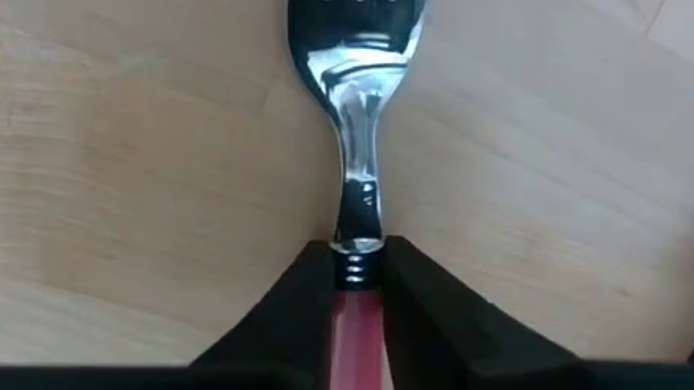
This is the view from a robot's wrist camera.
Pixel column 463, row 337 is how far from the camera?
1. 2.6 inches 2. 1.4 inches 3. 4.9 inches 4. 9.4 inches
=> 1
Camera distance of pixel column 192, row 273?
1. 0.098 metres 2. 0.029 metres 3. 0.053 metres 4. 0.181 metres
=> 1
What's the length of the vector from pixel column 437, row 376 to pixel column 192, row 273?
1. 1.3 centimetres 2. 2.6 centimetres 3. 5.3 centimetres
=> 3
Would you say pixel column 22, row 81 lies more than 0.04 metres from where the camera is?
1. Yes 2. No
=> 1
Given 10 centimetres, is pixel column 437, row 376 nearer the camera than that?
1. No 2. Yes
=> 2
